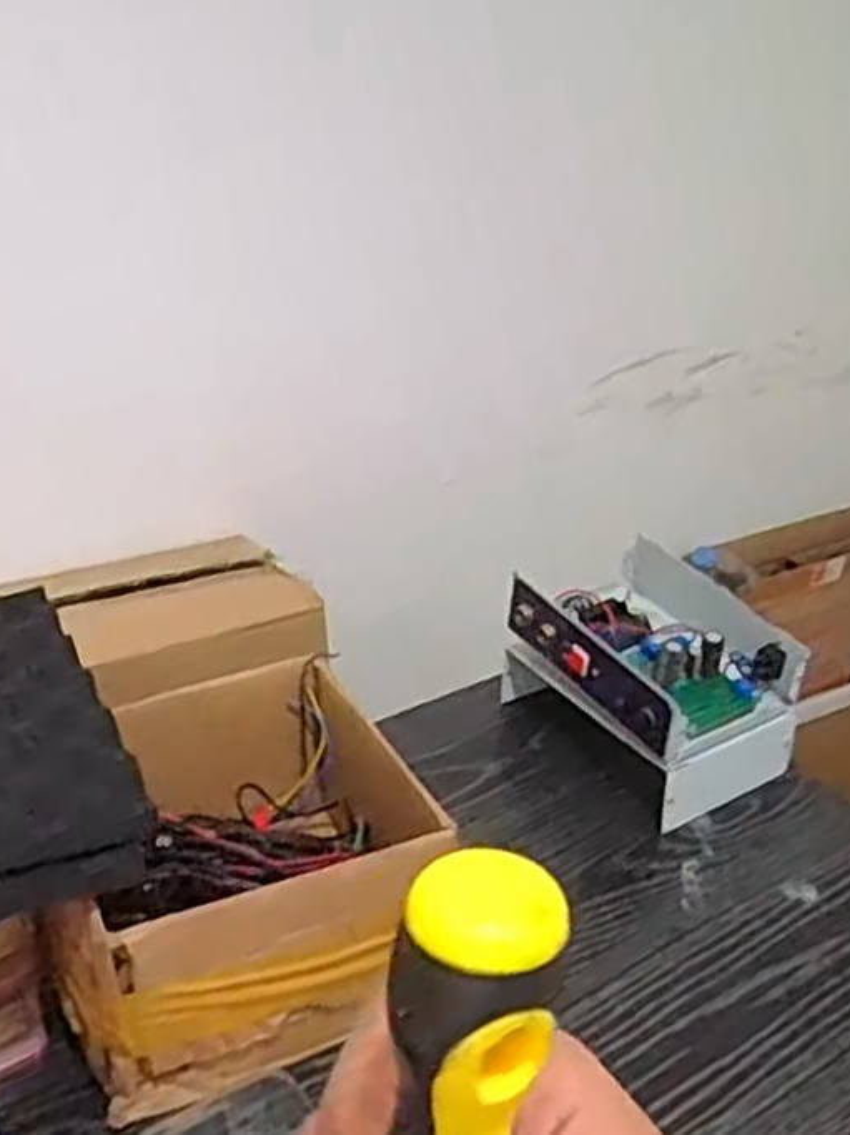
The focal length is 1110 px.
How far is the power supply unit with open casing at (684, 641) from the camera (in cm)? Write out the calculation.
Opposite edges: (515, 574), (771, 782)
Physical size ~ 27.2 cm
Size in pixels = sqrt((771 - 515)**2 + (782 - 574)**2) = 330 px
Depth = focal length * physical size / size in pixels = 1110 * 27.2 / 330 = 91.5 cm
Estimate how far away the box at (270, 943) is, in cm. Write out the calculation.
Opposite edges: (57, 990), (455, 823)
Physical size ~ 26.4 cm
Size in pixels = sqrt((455 - 57)**2 + (990 - 823)**2) = 432 px
Depth = focal length * physical size / size in pixels = 1110 * 26.4 / 432 = 67.8 cm
